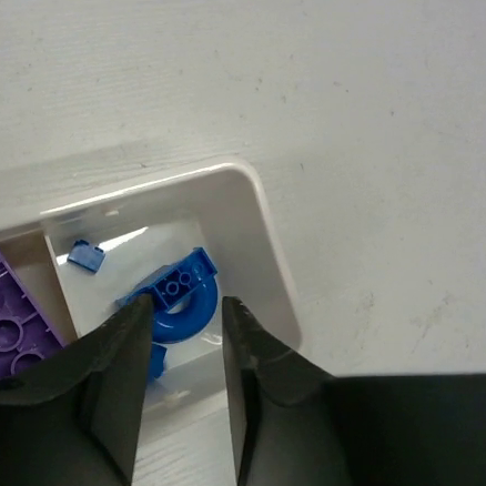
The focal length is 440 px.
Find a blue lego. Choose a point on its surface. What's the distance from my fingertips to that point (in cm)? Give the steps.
Where the fingertips would meet: at (193, 305), depth ≈ 14.9 cm
Blue lego: at (85, 254), depth ≈ 21.1 cm
Ahead = object depth − fingertip depth = 21.1 − 14.9 = 6.2 cm
Right of the fingertips ≈ -5.5 cm
Down from the fingertips ≈ -1.8 cm
Straight-line distance = √(ahead² + right² + down²) = √(6.2² + (-5.5)² + (-1.8)²) = 8.5 cm
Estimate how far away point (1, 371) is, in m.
0.162
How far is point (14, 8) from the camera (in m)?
0.223
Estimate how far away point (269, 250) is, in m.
0.190
